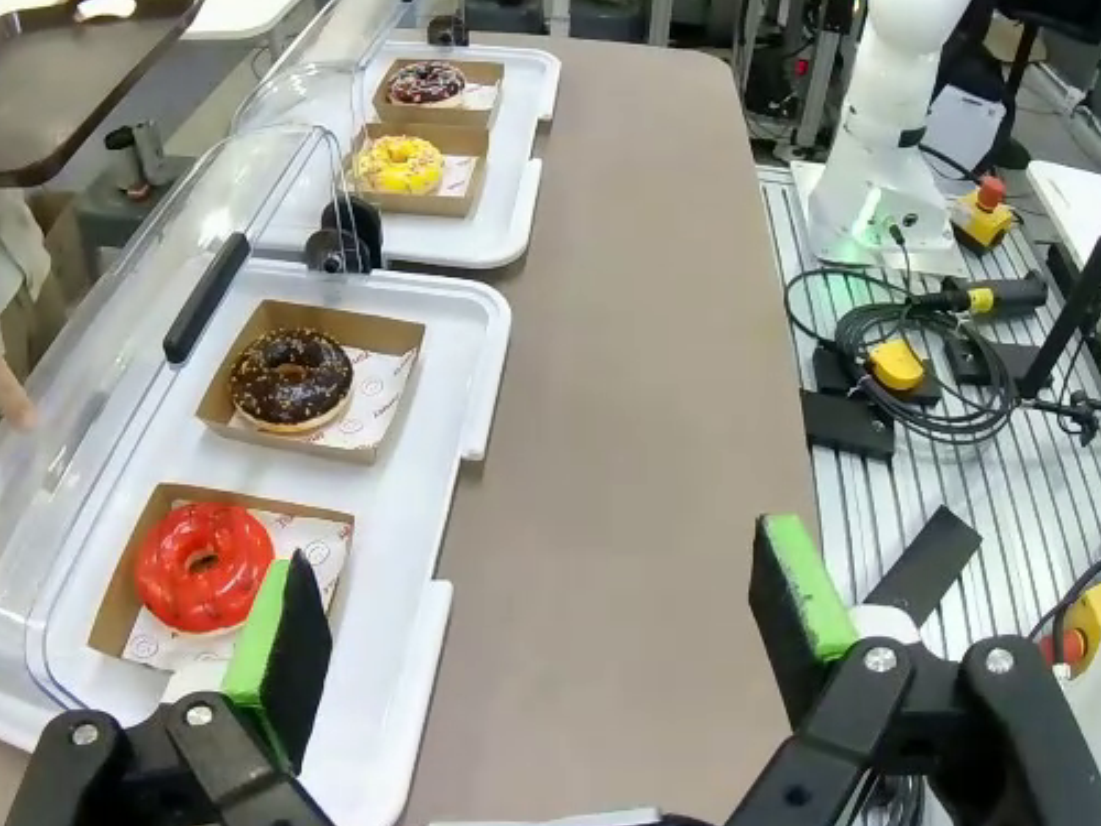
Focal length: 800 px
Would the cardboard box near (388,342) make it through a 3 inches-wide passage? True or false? false
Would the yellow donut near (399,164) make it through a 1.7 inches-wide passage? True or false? false
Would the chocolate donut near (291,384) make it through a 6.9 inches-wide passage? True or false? true
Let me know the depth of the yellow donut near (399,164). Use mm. approximately 787 millimeters
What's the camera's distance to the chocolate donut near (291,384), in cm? approximately 57.5 centimeters
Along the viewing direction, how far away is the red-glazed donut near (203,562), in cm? approximately 46.4 centimeters
